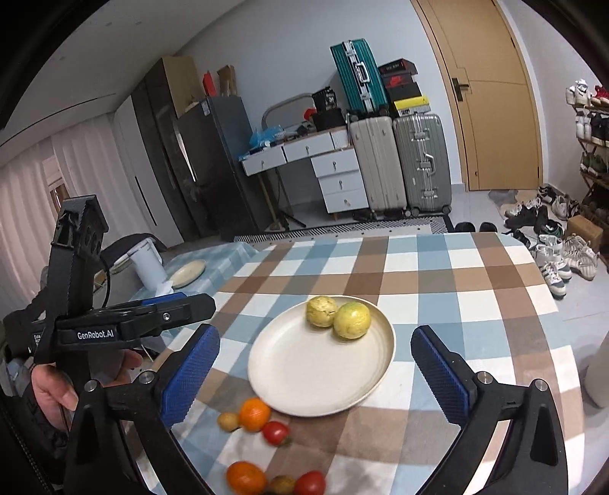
<question>To make 'the smooth yellow-green fruit at x=352, y=320 is ___ the camera than the red tomato at x=276, y=432' true, which would you put in the blank, farther from or closer to?
(a) farther from
(b) closer to</question>
<answer>(a)</answer>
<question>In top-left-origin pixel coordinates, would checking whether the y of the red tomato at x=276, y=432 is below the y of the smooth yellow-green fruit at x=352, y=320 numerically return true?
(a) no
(b) yes</question>
<answer>(a)</answer>
<question>Of the smooth yellow-green fruit at x=352, y=320 and the red tomato at x=276, y=432, is the red tomato at x=276, y=432 the one that isn't nearer the camera?
(a) yes
(b) no</question>
<answer>(b)</answer>
